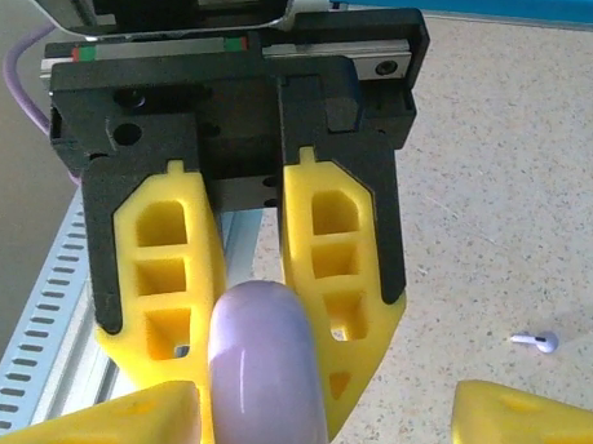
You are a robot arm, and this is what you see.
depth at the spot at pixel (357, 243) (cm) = 11.4
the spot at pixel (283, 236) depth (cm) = 12.6
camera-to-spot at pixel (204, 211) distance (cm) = 11.2
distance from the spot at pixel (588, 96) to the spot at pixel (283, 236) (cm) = 51.3
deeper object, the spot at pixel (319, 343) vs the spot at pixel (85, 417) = spot at pixel (319, 343)
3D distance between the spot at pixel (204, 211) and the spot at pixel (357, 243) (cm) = 3.5
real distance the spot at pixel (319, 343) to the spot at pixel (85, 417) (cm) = 5.0
